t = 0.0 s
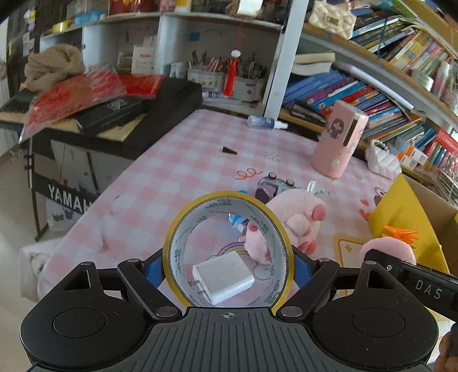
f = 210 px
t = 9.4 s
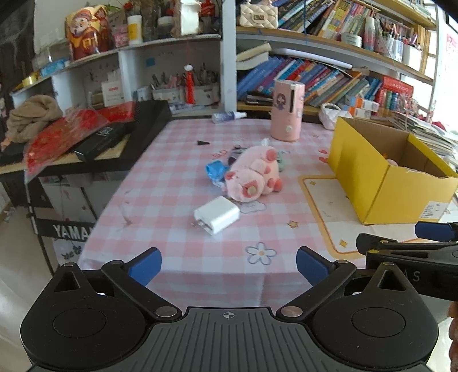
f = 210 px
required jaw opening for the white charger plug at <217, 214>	6 centimetres.
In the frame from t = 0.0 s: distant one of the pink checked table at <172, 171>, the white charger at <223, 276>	The pink checked table.
